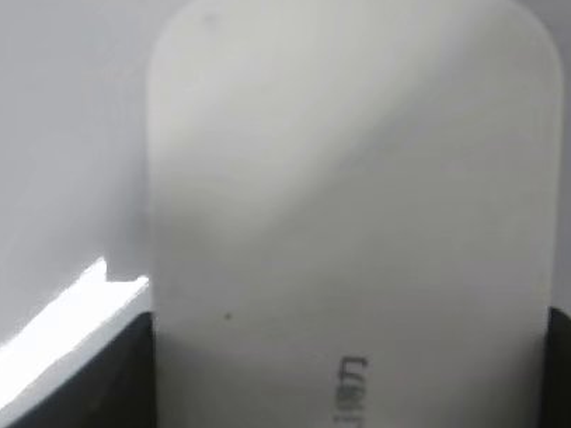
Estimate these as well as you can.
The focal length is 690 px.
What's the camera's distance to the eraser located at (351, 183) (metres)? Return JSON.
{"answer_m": 0.099}

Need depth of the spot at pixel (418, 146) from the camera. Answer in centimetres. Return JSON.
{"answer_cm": 9.8}

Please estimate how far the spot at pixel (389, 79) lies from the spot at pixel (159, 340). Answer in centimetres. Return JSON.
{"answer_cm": 5.2}

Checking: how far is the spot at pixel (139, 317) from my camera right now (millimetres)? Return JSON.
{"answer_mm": 115}

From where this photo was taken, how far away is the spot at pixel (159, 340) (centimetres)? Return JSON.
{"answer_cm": 10.8}

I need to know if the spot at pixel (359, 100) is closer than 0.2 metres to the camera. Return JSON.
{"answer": true}

